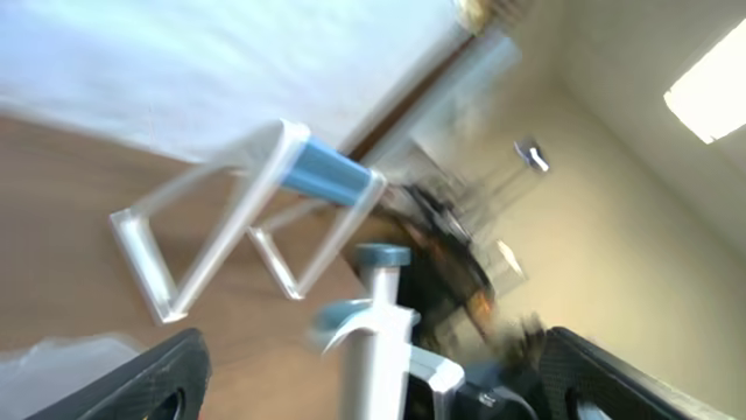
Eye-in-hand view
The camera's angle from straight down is 78°.
